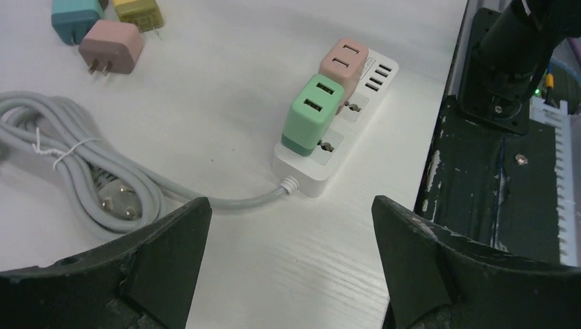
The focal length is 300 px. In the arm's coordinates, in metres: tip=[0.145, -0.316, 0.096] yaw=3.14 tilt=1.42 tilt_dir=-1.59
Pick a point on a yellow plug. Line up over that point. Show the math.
Yellow plug: pixel (144, 17)
Where the gripper would land: (284, 248)
Error right in the image ≈ -0.150 m
Error up in the image ≈ 0.233 m
Image right, in the arm's axes = (cos(yaw), sin(yaw)) = (cos(3.14), sin(3.14)) = (-1.000, 0.002)
Image up, in the arm's axes = (-sin(yaw), cos(yaw)) = (-0.002, -1.000)
Move = error right * image right + error up * image up = -0.150 * (-1.000, 0.002) + 0.233 * (-0.002, -1.000) = (0.150, -0.233) m
New position = tip + move = (0.145, -0.316) + (0.150, -0.233) = (0.295, -0.549) m
Distance to move = sqrt(0.150^2 + (-0.233)^2) = 0.277 m
Lined up before moving (within 0.02 m)? 0.277 >= 0.02, so no
